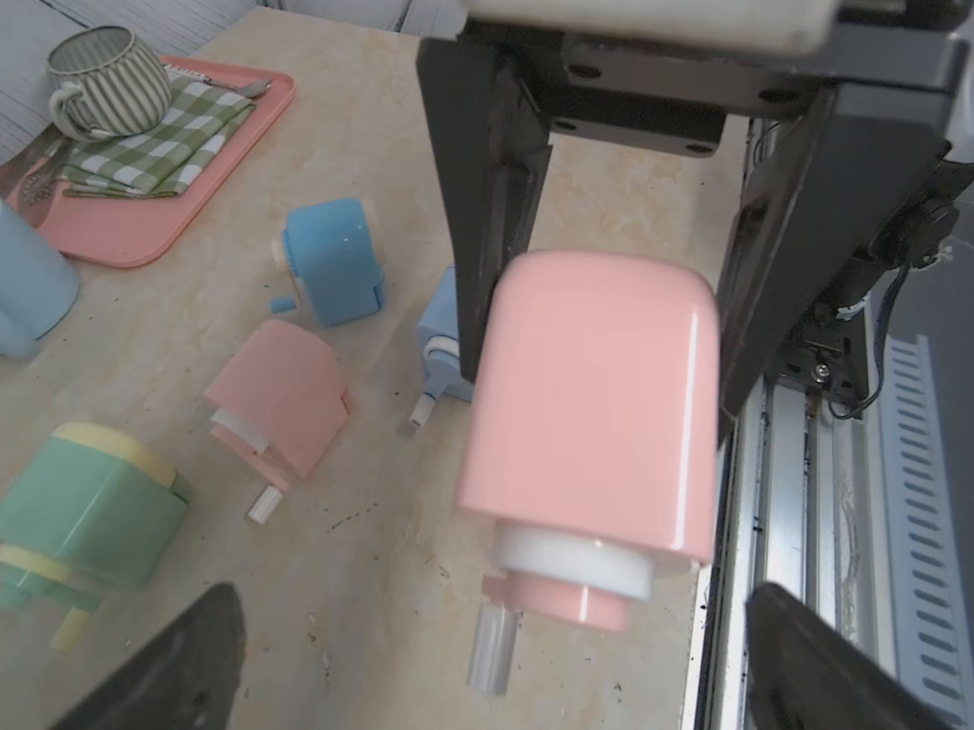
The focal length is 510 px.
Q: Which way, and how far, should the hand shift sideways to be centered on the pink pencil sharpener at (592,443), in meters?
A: Probably 0.021 meters to the right.
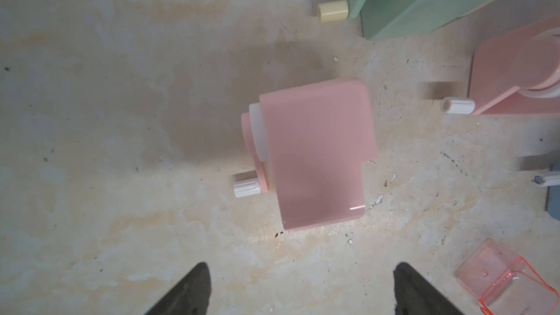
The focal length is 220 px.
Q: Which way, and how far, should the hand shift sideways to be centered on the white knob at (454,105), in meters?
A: Probably 0.113 meters to the right.
